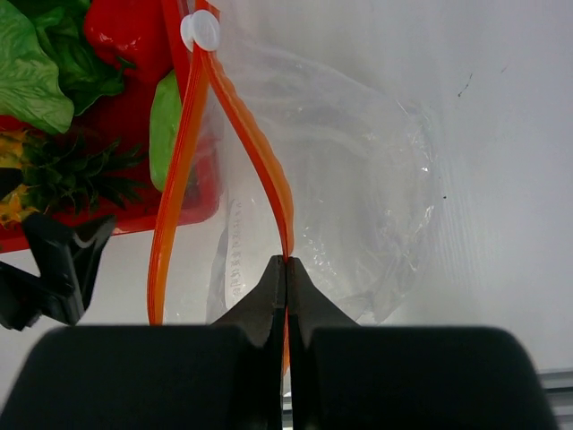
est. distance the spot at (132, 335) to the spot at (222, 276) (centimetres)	37
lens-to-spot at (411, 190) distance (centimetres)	35
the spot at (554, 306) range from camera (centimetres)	35
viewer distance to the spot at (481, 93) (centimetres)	33
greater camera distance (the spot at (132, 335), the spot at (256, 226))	spot at (256, 226)
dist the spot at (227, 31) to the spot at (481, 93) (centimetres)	26
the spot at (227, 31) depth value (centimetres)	35
